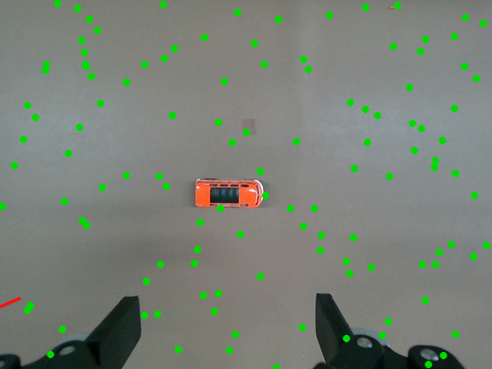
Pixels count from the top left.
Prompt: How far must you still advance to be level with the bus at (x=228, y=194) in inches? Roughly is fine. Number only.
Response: 14

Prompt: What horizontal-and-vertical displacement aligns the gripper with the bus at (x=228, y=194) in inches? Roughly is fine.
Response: left by 1 and up by 1

